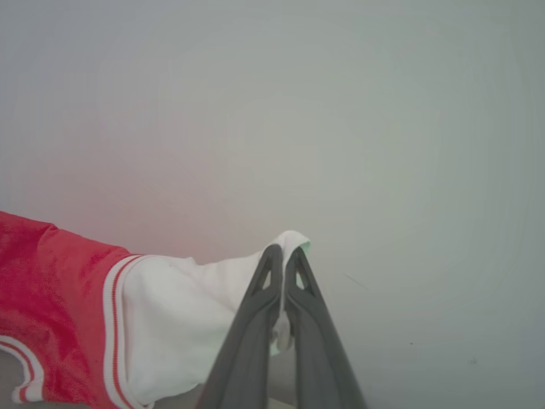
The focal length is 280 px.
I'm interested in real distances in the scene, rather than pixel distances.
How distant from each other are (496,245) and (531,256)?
31 mm

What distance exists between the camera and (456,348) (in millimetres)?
255

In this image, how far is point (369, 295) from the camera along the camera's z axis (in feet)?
0.812

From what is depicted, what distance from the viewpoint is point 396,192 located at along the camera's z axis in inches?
8.26

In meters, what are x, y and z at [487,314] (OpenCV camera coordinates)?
(0.189, 0.097, 0.236)

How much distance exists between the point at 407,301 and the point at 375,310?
2.9 cm

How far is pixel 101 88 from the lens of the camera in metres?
0.216

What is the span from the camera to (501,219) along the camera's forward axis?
20.8 cm

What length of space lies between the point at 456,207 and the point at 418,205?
0.029 metres

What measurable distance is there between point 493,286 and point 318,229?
154 millimetres

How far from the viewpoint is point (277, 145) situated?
218mm

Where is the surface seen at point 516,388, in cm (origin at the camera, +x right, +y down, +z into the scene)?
(24.7, 18.7, 26.5)

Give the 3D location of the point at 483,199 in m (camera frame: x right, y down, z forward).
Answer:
(0.163, -0.004, 0.208)

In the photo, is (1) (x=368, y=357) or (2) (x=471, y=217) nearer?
(2) (x=471, y=217)

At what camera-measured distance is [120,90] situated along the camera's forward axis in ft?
0.706

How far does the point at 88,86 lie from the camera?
0.711ft

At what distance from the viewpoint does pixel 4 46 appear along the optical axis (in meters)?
0.217

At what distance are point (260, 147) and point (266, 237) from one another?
0.077 m

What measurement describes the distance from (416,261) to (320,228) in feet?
0.274
